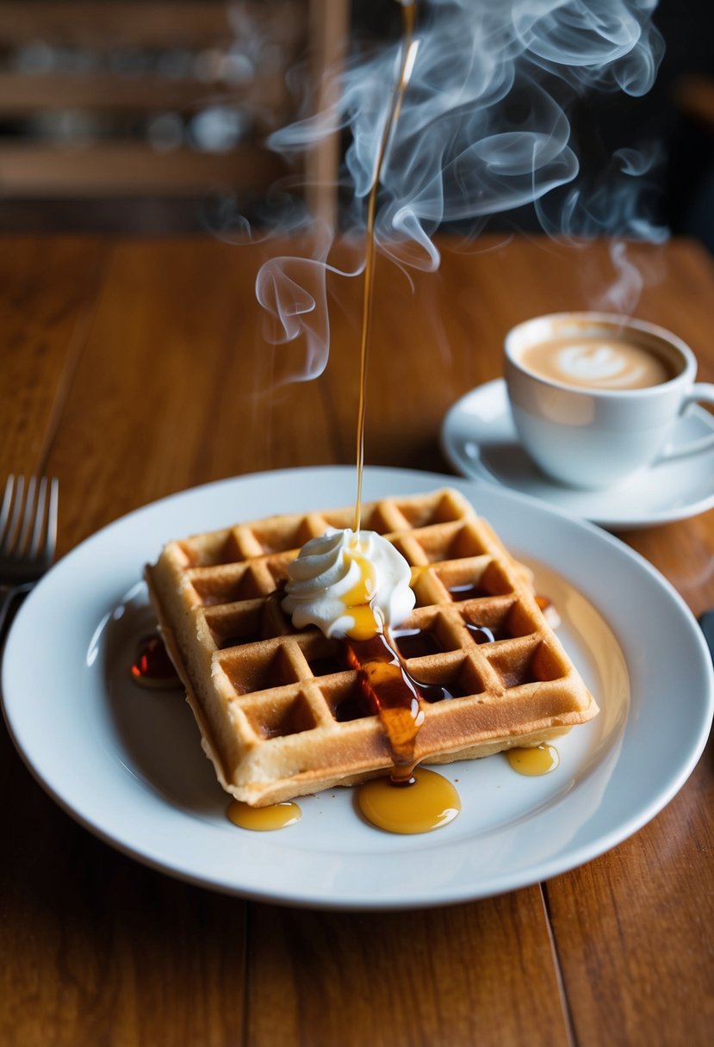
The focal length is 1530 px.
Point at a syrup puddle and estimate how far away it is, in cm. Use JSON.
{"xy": [409, 802], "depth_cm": 49.8}
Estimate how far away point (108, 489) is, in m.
0.681
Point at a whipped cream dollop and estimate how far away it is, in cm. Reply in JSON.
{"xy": [349, 585], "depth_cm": 53.2}
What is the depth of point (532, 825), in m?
0.482
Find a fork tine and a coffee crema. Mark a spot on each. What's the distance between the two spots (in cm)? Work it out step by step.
Fork tine: at (52, 520), depth ≈ 64.3 cm
Coffee crema: at (597, 362), depth ≈ 70.6 cm
Offset across the image ≈ 25.0 cm
Depth offset = 70.6 - 64.3 = 6.3 cm
Straight-line distance = √(offset across the image² + depth offset²) = √(25.0² + 6.3²) = 25.8 cm
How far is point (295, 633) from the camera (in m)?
0.545
